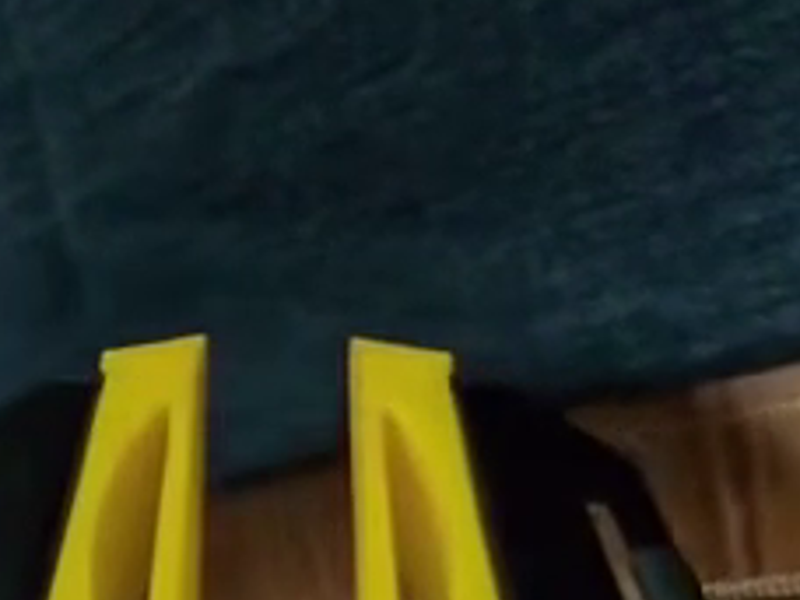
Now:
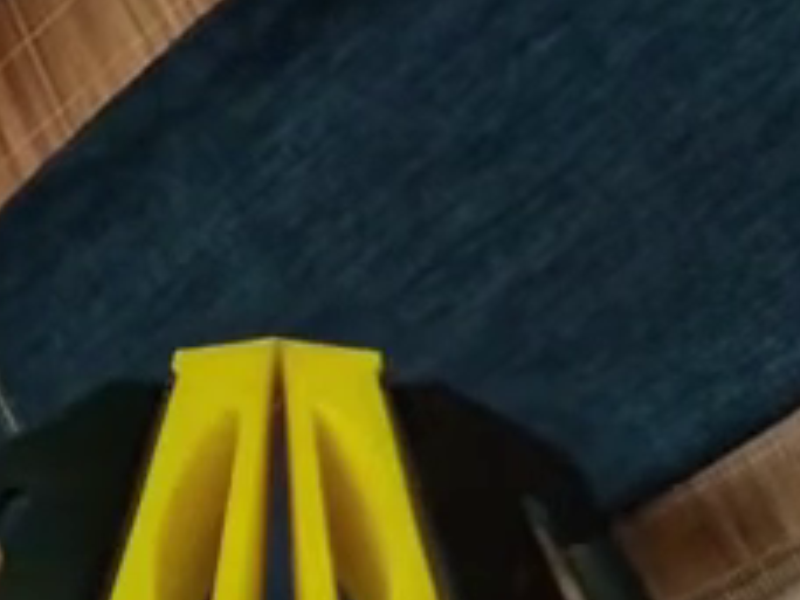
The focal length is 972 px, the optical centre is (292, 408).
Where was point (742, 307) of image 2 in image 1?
[548, 192]
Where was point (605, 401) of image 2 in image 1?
[311, 291]
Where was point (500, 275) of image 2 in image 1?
[218, 56]
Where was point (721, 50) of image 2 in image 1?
out of view
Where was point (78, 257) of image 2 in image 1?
out of view
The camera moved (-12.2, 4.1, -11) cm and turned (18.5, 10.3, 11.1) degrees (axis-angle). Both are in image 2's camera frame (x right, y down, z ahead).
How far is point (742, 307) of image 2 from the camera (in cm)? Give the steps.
Same point in image 1: (548, 192)
Lens distortion: too large to triangulate
Depth ≈ 27.0 cm
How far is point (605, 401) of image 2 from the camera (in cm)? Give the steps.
Same point in image 1: (311, 291)
Lens distortion: too large to triangulate
Depth ≈ 28.7 cm
